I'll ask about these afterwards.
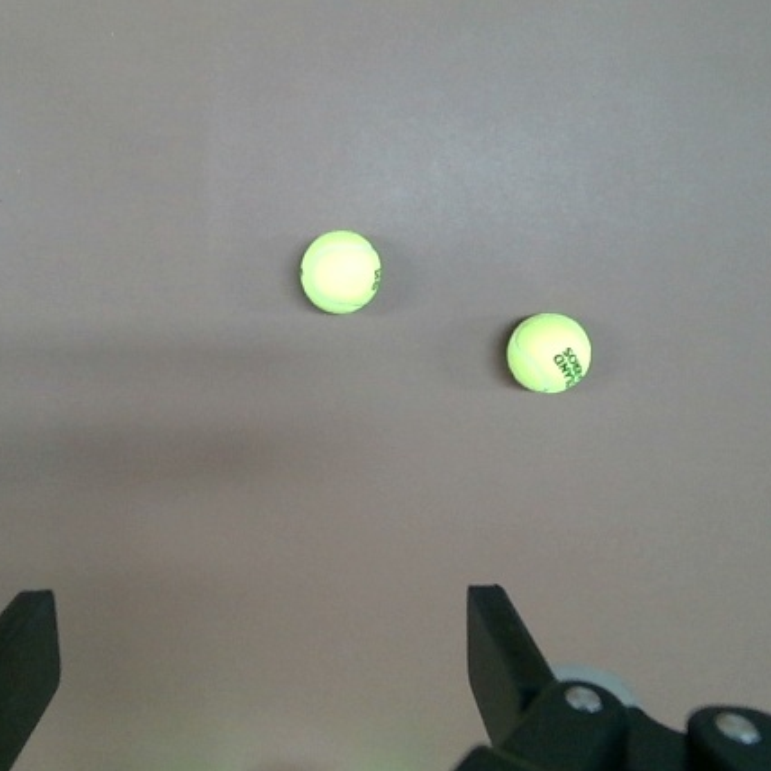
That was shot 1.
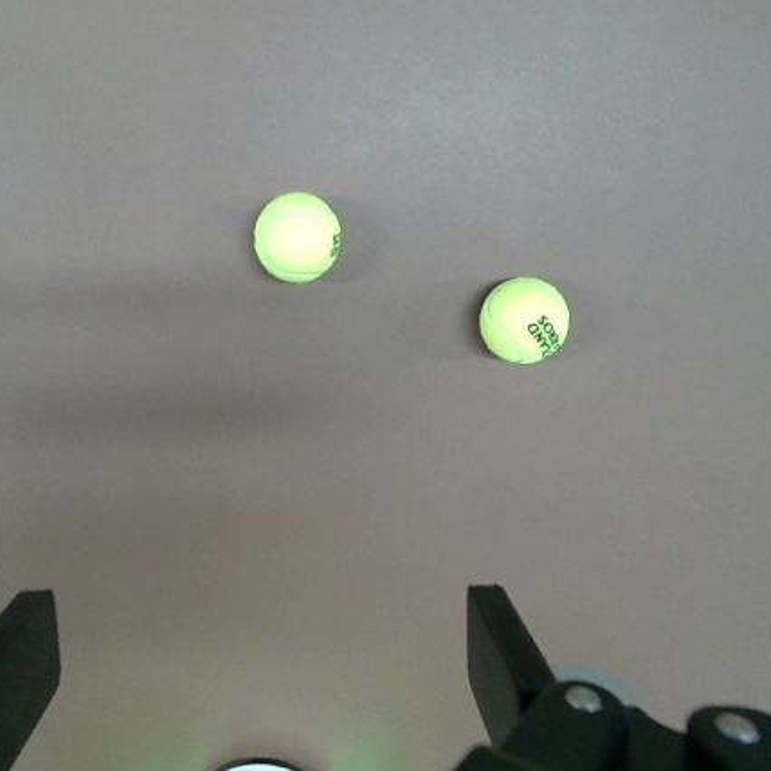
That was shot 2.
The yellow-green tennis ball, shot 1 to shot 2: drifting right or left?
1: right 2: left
1
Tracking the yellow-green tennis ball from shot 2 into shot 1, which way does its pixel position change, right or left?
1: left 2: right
1
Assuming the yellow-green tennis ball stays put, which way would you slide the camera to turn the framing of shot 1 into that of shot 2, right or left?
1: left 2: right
1
